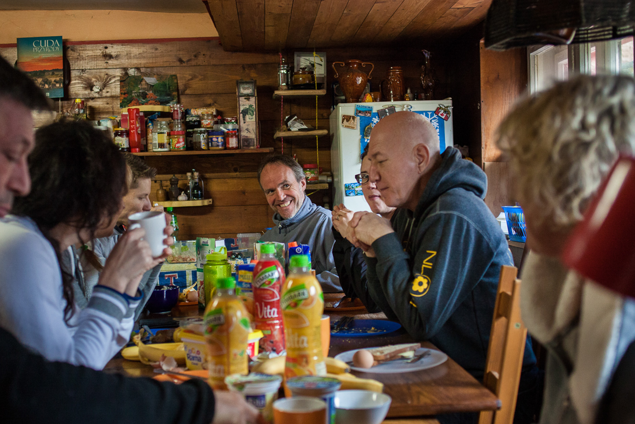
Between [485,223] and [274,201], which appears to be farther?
[274,201]

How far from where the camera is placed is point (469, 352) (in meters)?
1.83

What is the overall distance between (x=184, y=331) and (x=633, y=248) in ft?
3.53

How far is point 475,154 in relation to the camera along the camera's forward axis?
4552 millimetres

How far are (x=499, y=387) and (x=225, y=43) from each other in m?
3.86

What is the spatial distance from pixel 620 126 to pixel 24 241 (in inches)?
44.3

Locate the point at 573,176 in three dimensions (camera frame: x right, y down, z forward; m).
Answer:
(0.34, -0.05, 0.78)

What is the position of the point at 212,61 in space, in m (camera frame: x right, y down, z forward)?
(-0.89, -1.28, 4.88)

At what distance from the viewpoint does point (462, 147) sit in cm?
461

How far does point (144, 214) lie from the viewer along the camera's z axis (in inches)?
63.8

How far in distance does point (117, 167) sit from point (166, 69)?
360cm

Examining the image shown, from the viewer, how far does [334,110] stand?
460 centimetres

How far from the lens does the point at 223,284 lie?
112 centimetres

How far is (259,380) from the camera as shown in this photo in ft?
3.27

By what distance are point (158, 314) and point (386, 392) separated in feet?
4.41

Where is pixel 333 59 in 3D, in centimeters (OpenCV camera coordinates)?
(13, -130, 495)

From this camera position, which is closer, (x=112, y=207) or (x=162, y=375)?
(x=162, y=375)

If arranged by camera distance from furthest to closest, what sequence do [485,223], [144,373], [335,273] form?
[335,273] > [485,223] > [144,373]

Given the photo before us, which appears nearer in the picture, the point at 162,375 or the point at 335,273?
the point at 162,375

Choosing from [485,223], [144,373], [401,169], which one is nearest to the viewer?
[144,373]

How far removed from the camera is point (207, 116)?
4.73 m

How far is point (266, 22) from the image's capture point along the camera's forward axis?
13.4ft

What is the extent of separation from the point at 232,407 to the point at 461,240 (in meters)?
1.10
